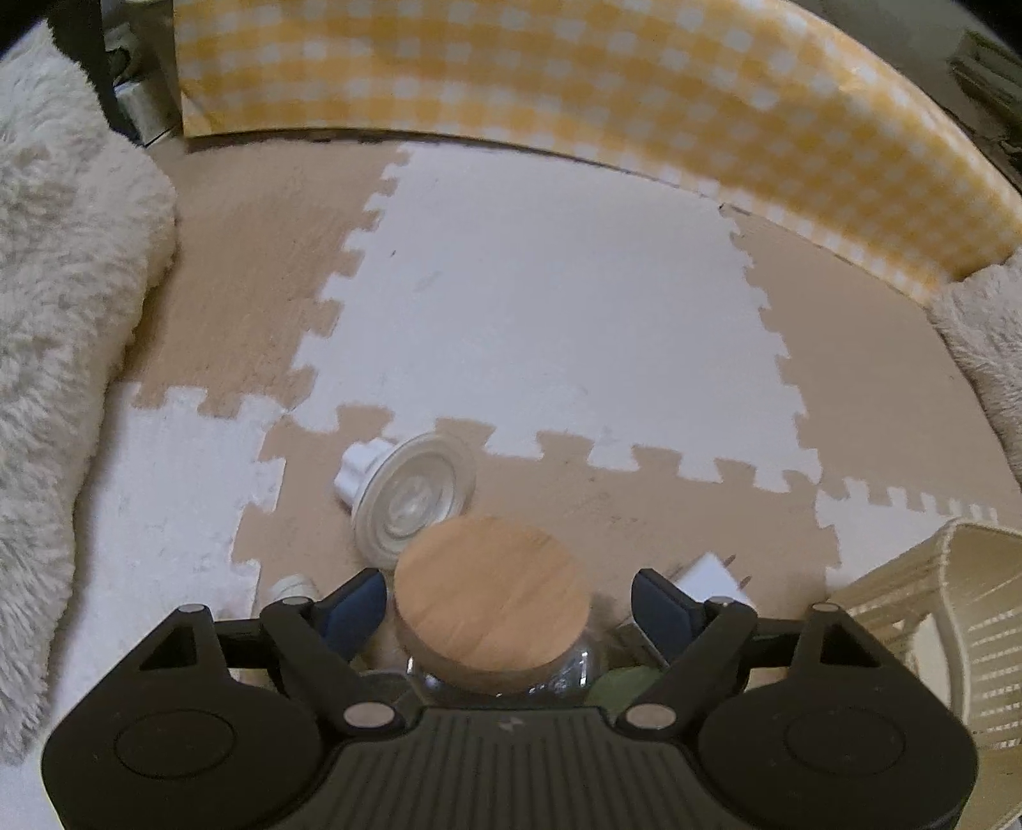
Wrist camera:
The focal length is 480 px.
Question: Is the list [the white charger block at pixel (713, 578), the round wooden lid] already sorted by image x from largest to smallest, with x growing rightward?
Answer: yes

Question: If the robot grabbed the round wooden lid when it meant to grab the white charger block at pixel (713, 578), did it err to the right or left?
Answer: left

